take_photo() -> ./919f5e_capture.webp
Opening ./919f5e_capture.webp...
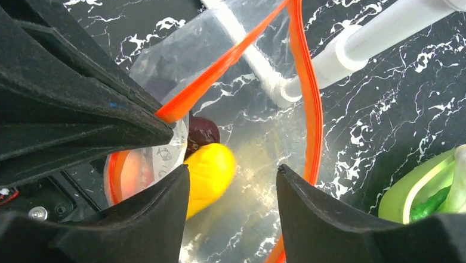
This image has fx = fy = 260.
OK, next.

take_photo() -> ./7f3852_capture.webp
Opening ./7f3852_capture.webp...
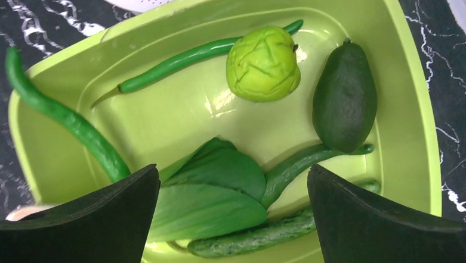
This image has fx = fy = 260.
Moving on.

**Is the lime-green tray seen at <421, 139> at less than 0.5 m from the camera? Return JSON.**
{"estimate": true}

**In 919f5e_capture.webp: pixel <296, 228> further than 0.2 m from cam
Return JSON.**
{"estimate": false}

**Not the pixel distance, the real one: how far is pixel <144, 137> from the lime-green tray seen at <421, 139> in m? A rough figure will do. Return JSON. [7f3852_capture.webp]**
{"estimate_m": 0.28}

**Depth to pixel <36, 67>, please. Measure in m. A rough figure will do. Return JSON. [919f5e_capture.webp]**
{"estimate_m": 0.07}

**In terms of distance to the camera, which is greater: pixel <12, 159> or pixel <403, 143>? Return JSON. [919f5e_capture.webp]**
{"estimate": "pixel <403, 143>"}

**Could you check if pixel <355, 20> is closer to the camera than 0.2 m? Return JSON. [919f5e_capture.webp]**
{"estimate": false}

